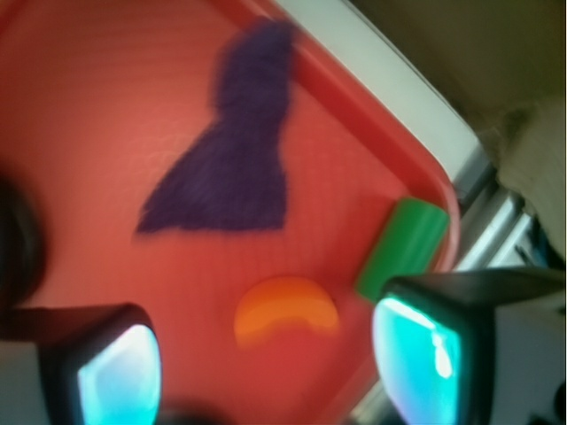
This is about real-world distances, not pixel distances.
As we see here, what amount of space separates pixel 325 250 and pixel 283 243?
2.6 cm

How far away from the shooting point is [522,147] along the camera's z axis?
0.602ft

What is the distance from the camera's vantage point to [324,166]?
6.61 inches

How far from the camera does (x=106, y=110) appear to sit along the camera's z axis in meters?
0.148

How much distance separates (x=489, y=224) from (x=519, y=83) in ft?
0.292

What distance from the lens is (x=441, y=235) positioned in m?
0.162

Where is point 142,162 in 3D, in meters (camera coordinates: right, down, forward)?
(-0.067, -0.029, 0.152)

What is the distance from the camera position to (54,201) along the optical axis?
0.480ft

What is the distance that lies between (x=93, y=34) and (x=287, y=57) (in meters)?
0.103

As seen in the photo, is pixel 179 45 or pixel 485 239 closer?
pixel 179 45

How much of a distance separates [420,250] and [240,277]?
0.332ft

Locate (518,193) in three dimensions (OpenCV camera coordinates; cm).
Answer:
(17.2, -1.6, 18.9)

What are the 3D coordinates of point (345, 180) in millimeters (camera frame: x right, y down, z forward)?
(45, -21, 171)

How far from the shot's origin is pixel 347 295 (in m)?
0.176

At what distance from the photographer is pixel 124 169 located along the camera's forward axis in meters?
0.151

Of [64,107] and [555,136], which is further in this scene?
[555,136]

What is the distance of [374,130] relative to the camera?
16.0 centimetres

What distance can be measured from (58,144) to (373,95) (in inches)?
6.60

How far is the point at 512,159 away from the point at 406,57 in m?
0.101

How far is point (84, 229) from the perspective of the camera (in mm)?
150

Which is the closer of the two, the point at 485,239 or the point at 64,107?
the point at 64,107
